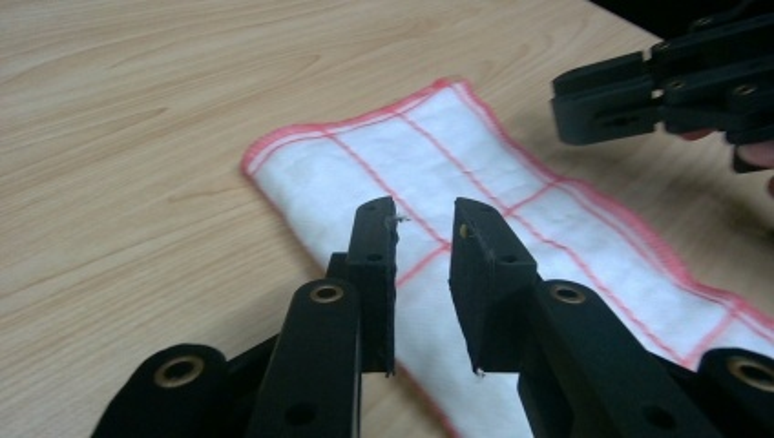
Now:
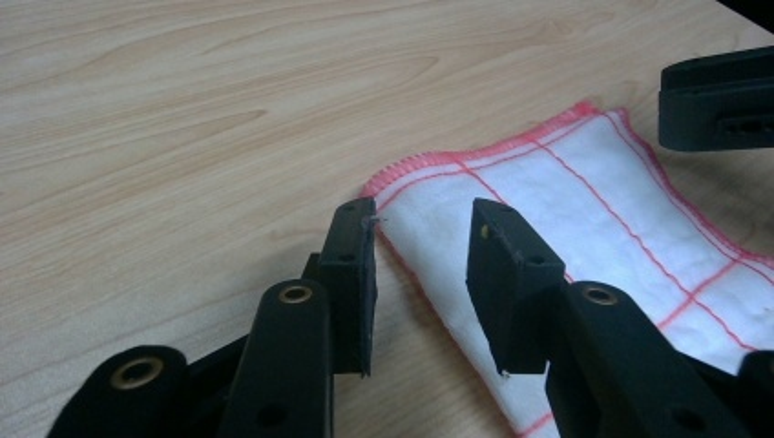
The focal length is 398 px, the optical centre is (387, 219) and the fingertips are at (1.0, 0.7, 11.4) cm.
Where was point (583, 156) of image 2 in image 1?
[433, 119]
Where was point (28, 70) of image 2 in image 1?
out of view
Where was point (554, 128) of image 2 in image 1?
[410, 100]
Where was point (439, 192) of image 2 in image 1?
[300, 150]
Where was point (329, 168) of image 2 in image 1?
[220, 147]
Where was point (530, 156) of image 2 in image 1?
[387, 122]
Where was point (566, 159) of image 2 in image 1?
[417, 122]
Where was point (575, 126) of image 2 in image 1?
[427, 97]
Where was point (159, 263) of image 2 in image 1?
[74, 227]
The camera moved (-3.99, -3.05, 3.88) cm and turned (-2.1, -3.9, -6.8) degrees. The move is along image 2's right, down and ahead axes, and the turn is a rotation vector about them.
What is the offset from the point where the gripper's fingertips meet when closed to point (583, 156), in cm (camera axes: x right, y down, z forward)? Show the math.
Same point in image 1: (433, 119)
Lens distortion: small
Corrected for the turn = (433, 119) rotated by (2.1, 3.9, 6.8) degrees = (474, 110)
Parallax in x = 474 − 583 = -109 px
Pixels from centre = 474 − 387 = 87 px
Depth = (focal length × move right − pixels from centre × move ahead) ÷ parallax = (398 × (-3.99) − 87 × 3.88) ÷ (-109) = (-1588.02 − 337.56) ÷ (-109) = -1925.58 ÷ (-109) = 17.7 cm
Right of the camera = (x − centre x) × depth ÷ focal length = (583 − 387) × 17.7 ÷ 398 = 8.7 cm
Down from the camera = (y − centre y) × depth ÷ focal length = (156 − 219) × 17.7 ÷ 398 = -2.8 cm
Offset = (right, down, depth) − fingertips = (8.7, -2.8, 17.7) − (1.0, 0.7, 11.4) = (7.7, -3.5, 6.3) cm
Between the fingers? no
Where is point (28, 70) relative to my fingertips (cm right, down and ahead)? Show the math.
Same point in image 1: out of view, so can't triangulate
Estimated depth ≈ 16.0 cm
Right of the camera ≈ -14.6 cm
Down from the camera ≈ -6.1 cm
Offset = (right, down, depth) − fingertips = (-14.6, -6.1, 16.0) − (1.0, 0.7, 11.4) = (-15.6, -6.8, 4.6) cm
Between the fingers? no
